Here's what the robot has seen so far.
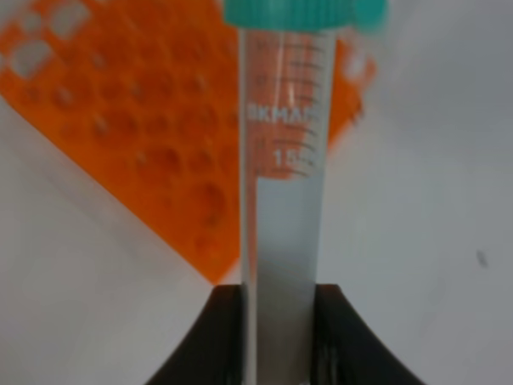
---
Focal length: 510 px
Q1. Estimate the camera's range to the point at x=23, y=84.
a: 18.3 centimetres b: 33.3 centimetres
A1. b

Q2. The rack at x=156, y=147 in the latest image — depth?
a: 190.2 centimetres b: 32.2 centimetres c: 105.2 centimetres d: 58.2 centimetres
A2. b

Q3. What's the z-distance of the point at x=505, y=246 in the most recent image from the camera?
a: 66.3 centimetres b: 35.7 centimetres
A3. b

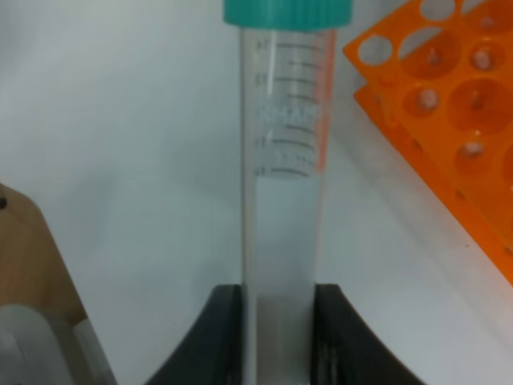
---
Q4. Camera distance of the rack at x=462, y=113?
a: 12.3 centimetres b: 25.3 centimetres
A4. b

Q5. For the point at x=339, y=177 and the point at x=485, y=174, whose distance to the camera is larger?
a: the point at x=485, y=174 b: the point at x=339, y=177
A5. b

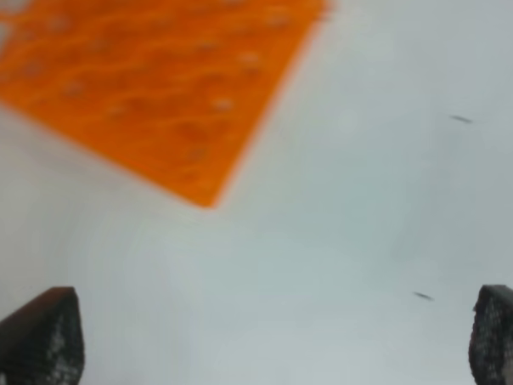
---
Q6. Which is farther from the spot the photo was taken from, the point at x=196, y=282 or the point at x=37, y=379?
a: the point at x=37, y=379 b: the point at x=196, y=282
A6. b

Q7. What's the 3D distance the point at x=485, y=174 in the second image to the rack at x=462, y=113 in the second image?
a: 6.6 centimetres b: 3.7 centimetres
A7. b

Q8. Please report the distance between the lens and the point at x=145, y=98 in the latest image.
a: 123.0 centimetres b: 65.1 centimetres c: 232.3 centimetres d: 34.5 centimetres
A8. d

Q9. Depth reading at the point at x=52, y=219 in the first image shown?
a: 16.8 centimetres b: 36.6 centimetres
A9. b

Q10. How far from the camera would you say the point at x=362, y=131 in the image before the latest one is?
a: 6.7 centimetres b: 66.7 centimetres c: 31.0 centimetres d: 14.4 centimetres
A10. c

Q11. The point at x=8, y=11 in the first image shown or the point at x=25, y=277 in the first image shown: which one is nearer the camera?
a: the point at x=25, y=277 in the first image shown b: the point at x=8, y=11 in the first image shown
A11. a

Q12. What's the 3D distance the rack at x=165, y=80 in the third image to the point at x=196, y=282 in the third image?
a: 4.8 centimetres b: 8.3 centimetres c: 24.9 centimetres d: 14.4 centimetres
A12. d

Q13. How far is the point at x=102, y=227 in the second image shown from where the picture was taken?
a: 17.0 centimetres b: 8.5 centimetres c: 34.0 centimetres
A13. c

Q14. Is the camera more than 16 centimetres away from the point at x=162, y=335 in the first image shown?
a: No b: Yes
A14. b

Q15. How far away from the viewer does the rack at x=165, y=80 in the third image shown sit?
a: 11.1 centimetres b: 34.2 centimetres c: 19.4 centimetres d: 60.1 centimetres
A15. b

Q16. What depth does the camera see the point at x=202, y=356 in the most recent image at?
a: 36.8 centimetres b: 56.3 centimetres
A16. a

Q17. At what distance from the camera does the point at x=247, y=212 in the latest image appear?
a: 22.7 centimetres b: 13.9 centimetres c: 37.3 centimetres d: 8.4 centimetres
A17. c

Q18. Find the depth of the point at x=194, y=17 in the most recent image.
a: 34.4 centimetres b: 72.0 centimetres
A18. a

